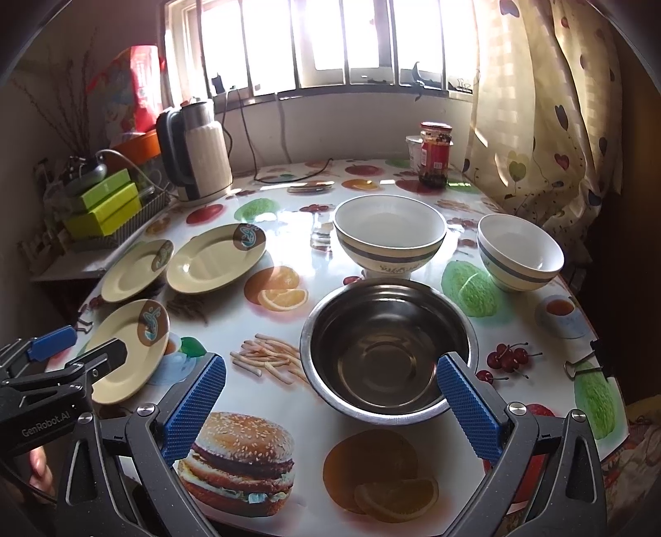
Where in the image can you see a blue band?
[390,260]

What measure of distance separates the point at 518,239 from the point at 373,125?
1.802 ft

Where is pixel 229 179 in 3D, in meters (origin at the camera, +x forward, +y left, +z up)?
(0.544, 0.243, 0.242)

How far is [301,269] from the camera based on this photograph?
30.0 centimetres

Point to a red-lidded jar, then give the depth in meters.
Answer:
[435, 153], 0.429 meters

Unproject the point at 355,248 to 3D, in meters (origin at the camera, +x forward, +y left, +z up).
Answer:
(0.214, -0.021, 0.027)

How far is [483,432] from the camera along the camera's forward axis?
0.062 meters

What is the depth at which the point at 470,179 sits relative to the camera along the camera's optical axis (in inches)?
22.35

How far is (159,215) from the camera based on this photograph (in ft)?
1.665

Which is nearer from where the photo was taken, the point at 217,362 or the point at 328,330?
the point at 217,362

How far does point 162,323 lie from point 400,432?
0.256 meters

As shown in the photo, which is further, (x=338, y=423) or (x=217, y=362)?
(x=338, y=423)

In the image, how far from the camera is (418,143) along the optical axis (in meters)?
0.484

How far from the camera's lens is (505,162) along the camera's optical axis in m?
0.463

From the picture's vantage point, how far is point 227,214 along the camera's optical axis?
1.462 feet

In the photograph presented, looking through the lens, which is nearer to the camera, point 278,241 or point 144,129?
point 278,241

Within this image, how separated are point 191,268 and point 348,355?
9.60 inches

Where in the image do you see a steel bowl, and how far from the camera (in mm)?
(388, 347), 207 mm

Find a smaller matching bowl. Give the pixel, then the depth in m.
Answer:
(519, 252), 0.244 m

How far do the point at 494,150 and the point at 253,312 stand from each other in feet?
2.140

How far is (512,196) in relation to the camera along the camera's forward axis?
495 mm
